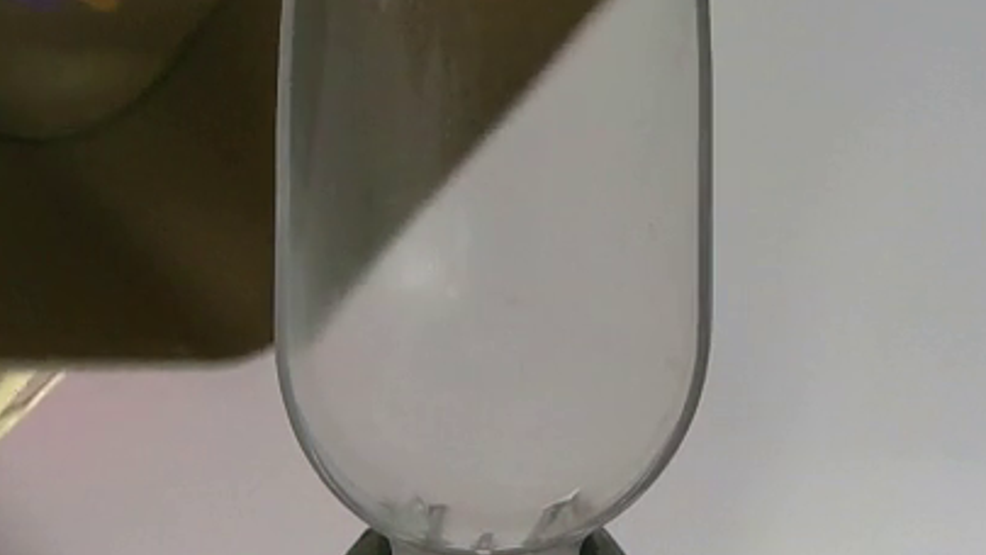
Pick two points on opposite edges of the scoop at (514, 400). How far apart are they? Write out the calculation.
Real span: about 5.4 cm
Opposite edges: (287, 398), (696, 403)
Apparent span = sqrt((696 - 287)^2 + (403 - 398)^2) = 409 px
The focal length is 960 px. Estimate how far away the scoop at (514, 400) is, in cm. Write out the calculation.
Depth = focal length * real span / apparent span = 960 * 5.4 / 409 = 12.7 cm
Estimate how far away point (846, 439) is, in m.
0.473
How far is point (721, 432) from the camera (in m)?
0.493
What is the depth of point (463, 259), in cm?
12.2
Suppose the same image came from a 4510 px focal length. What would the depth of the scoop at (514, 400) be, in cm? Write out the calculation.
Depth = focal length * real span / apparent span = 4510 * 5.4 / 409 = 59.5 cm
